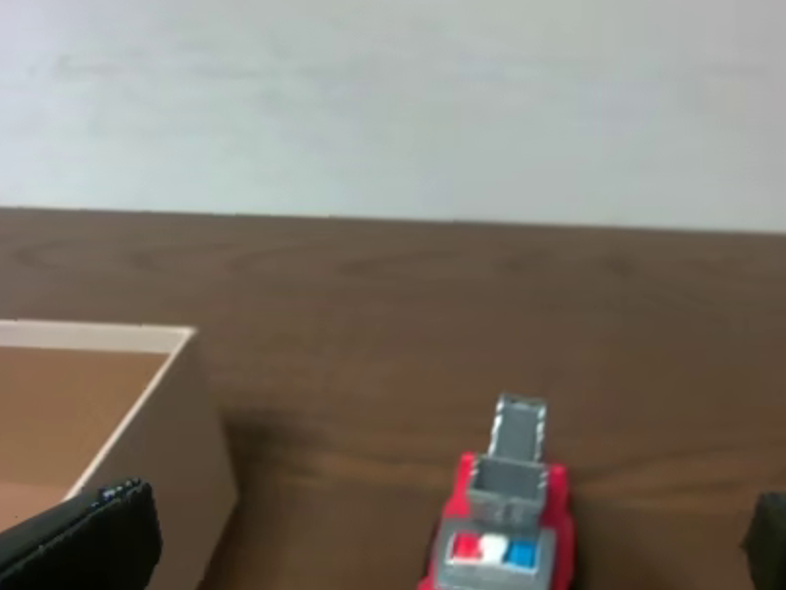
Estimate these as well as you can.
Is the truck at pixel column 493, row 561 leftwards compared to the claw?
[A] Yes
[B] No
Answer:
B
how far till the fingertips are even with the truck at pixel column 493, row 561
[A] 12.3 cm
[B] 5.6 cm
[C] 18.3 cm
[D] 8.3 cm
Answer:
D
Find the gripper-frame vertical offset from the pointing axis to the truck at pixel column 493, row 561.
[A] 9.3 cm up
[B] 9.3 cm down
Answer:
B
